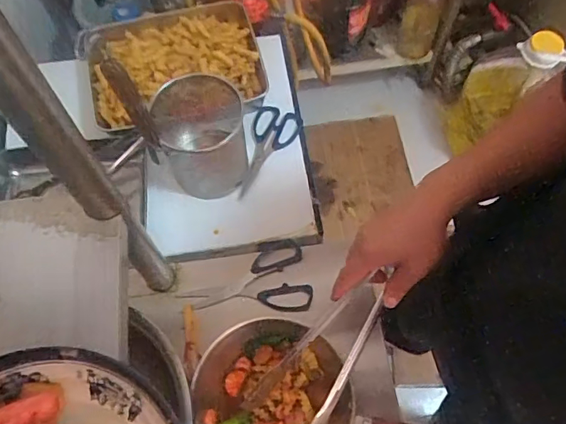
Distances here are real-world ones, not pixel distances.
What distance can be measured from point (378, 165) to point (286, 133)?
857mm

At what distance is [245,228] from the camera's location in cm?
81.3

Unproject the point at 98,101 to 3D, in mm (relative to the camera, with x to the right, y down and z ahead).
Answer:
(-314, -188, 850)

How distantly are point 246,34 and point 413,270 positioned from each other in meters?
0.611

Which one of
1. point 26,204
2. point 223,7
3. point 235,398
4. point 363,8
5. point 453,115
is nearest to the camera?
point 26,204

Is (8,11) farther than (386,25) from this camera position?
No

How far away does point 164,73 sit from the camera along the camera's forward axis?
86.6cm

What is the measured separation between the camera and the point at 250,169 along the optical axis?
2.750ft

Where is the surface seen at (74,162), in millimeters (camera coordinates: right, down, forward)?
(-162, -38, 388)

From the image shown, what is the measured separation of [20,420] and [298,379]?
1.182 ft

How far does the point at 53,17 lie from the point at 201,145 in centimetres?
68.5

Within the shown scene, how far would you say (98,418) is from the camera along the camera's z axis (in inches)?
14.54

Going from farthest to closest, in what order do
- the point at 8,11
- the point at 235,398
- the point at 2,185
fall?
1. the point at 8,11
2. the point at 2,185
3. the point at 235,398

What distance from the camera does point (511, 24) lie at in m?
1.407

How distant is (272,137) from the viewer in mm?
872

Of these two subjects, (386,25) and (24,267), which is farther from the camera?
(386,25)

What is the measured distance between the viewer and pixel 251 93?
90.8cm

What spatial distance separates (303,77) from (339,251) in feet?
3.353

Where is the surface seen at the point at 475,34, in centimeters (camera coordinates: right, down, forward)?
(58.6, -54.2, 152.1)

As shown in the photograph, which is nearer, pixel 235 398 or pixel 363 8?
pixel 235 398

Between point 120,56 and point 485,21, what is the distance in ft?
3.690

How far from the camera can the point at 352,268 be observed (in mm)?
536

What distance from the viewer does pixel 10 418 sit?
1.052ft
